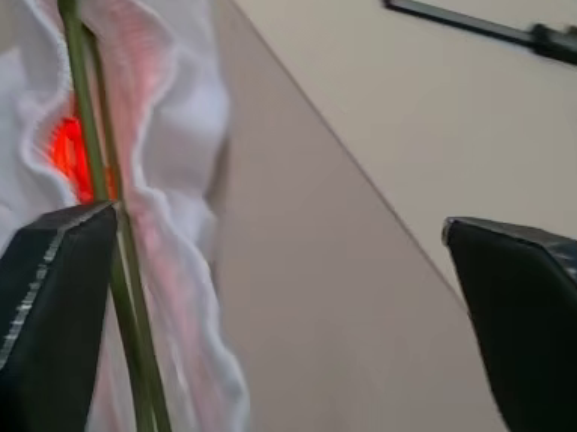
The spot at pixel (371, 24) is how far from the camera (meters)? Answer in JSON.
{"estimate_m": 0.499}

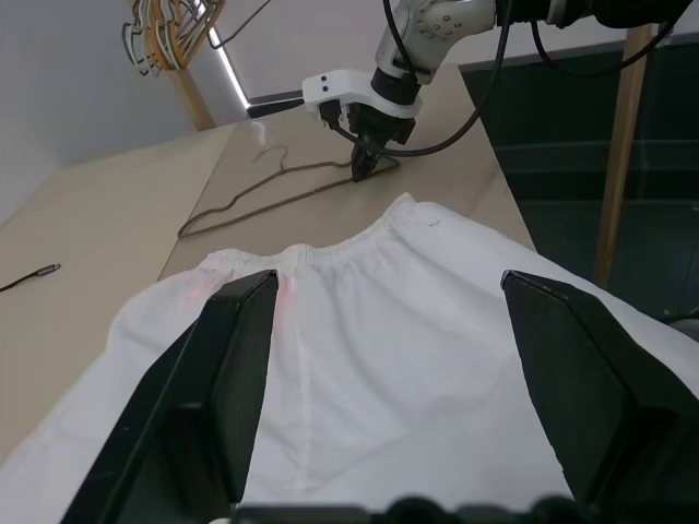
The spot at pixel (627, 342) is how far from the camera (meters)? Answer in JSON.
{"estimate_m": 0.069}

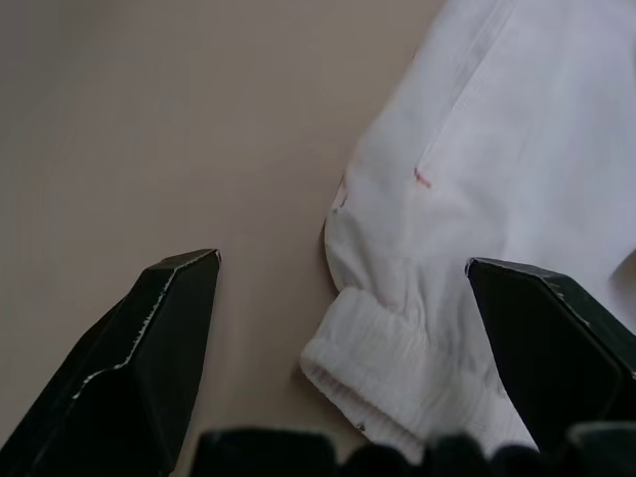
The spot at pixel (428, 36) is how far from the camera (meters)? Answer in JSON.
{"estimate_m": 0.155}

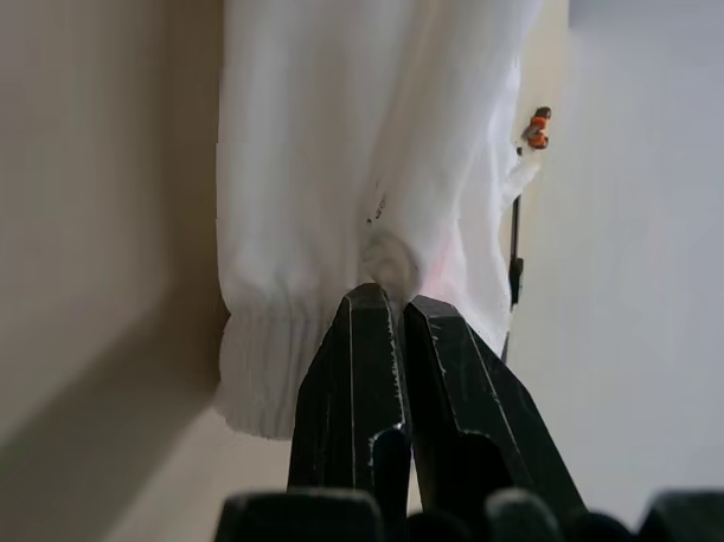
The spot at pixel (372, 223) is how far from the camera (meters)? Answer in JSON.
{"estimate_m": 0.091}

